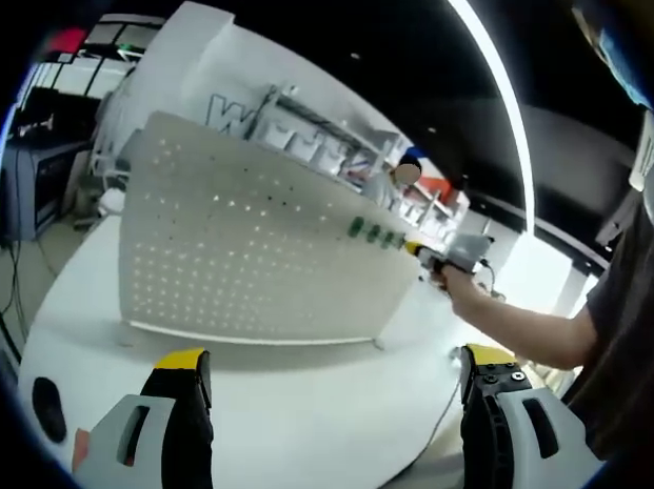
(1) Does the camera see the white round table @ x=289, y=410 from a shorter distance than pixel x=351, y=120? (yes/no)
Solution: Yes
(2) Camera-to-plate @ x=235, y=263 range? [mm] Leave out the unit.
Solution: 345
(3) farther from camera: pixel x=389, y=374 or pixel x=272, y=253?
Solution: pixel x=389, y=374
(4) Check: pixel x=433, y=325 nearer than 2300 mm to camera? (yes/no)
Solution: Yes
